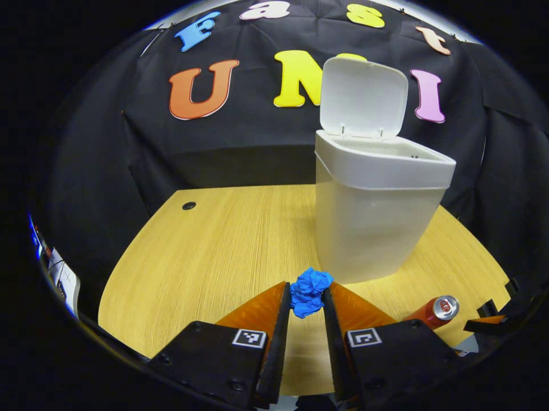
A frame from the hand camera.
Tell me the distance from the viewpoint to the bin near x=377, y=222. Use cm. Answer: About 20.6 cm.
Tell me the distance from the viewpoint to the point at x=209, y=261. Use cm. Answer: About 38.2 cm.
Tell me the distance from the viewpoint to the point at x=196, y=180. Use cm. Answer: About 71.5 cm.
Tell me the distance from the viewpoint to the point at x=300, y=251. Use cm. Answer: About 39.3 cm.
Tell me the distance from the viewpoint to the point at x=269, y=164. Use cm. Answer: About 65.1 cm.
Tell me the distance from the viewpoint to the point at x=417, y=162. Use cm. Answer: About 15.2 cm.
